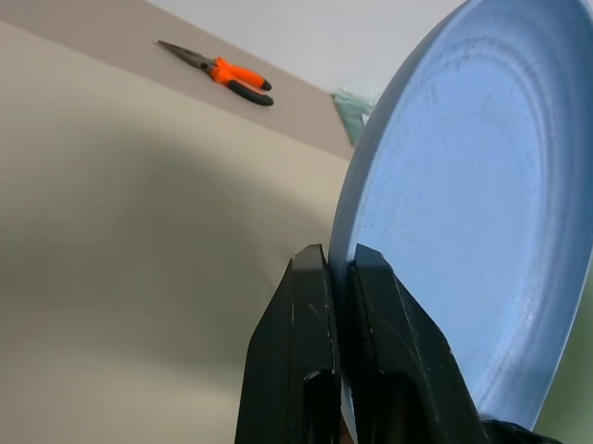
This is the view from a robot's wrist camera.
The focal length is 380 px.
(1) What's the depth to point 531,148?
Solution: 18.0cm
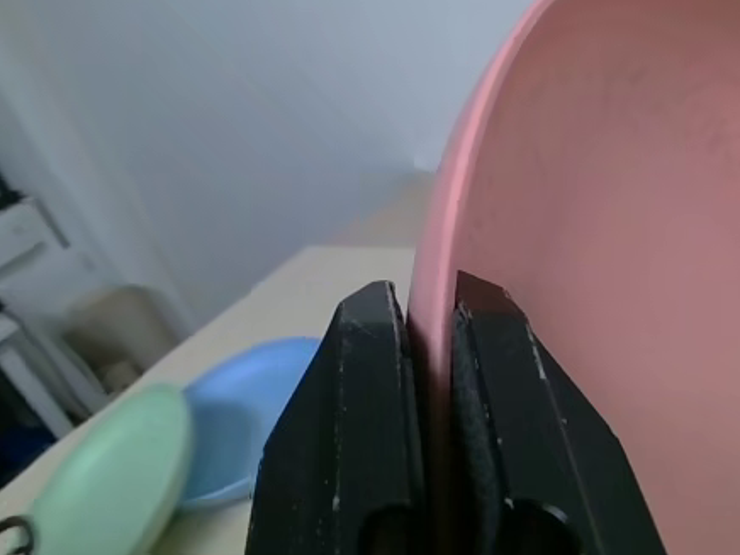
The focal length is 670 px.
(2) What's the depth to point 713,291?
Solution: 16.7cm
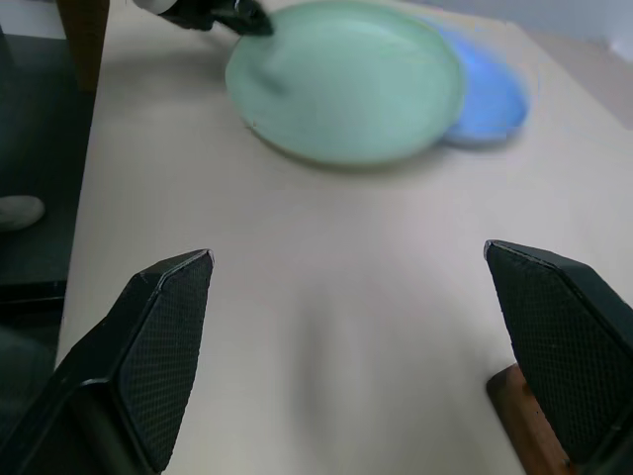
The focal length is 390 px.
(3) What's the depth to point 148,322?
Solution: 6.5cm
